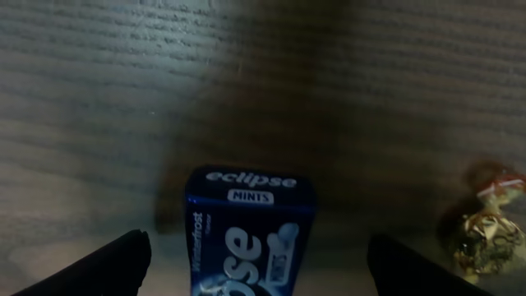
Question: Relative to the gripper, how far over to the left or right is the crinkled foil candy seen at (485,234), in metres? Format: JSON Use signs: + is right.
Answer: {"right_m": 0.076}

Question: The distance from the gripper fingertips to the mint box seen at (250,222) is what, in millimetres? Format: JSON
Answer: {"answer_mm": 28}

